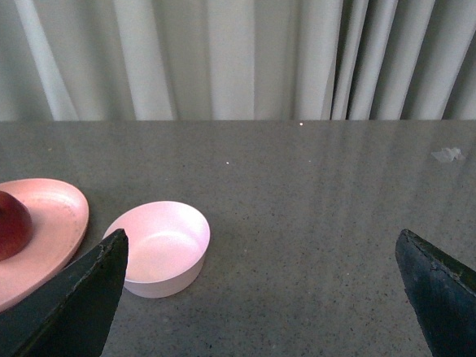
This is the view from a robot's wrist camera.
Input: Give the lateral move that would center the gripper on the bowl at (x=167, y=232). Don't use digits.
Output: Ten centimetres left
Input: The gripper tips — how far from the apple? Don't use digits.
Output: Thirty-nine centimetres
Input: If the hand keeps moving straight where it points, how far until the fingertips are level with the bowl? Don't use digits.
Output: Twenty-four centimetres
